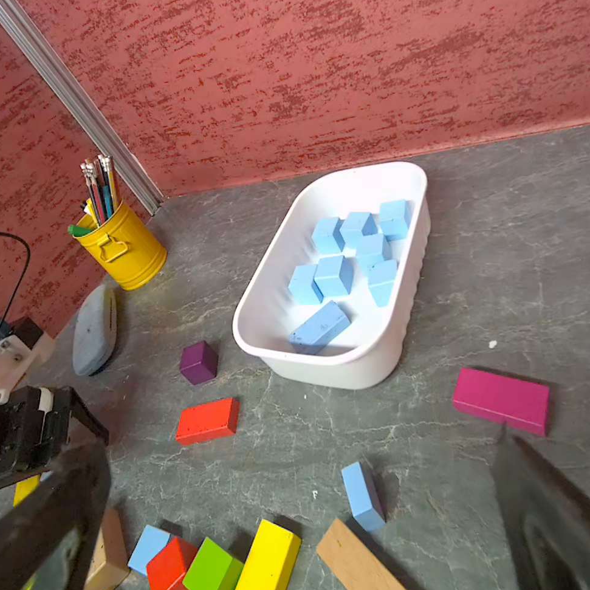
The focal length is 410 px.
(1) need the TCP aimed at the blue block at x=358, y=480, camera frame up or down?
Solution: down
(2) closer to the fingers: the purple cube at x=200, y=359 or the white tray at x=354, y=361
Solution: the white tray
(3) Would the gripper have to move left or right to meet the blue block at x=358, y=480?
Solution: right
(4) Tell me how much farther the gripper must advance to line up with the blue block at x=358, y=480. Give it in millimeters.
Solution: approx. 121 mm
